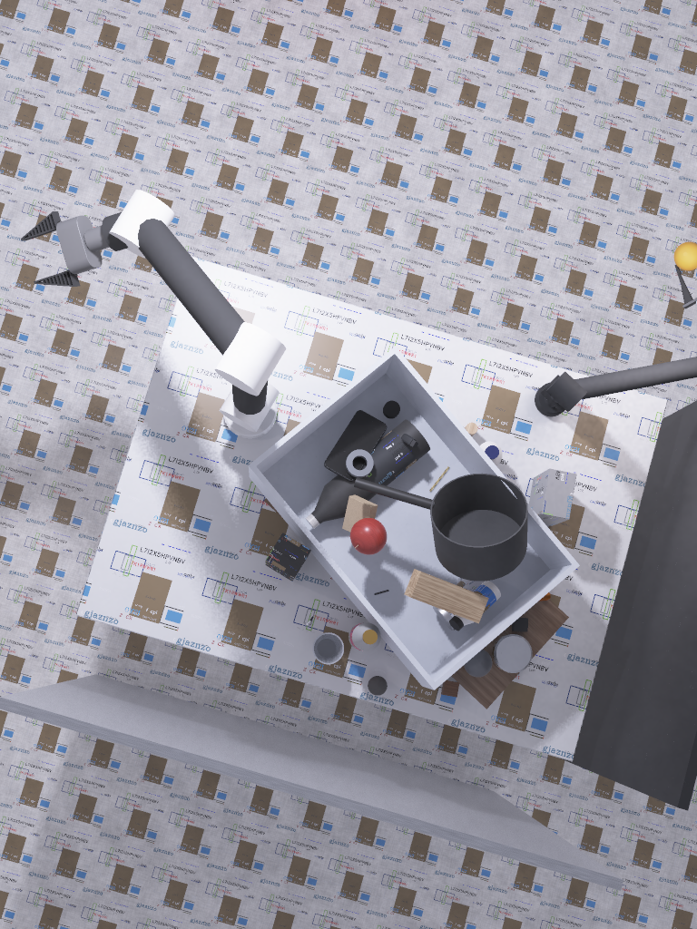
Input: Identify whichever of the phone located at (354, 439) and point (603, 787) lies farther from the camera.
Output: Point (603, 787).
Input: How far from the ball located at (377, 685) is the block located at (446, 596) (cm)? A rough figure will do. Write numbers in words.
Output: Twenty-nine centimetres.
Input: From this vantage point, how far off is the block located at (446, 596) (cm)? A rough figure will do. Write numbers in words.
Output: Two hundred eighty-one centimetres.
